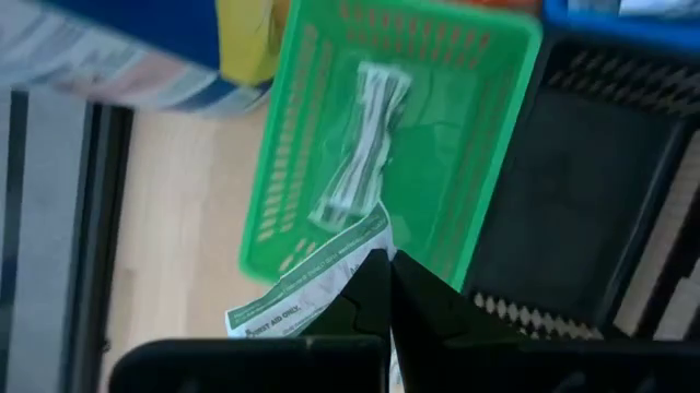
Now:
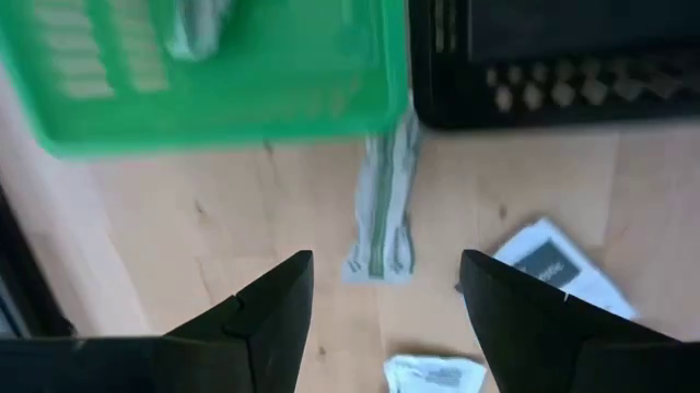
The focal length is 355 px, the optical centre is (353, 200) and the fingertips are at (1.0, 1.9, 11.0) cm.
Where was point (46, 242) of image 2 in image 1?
[130, 278]
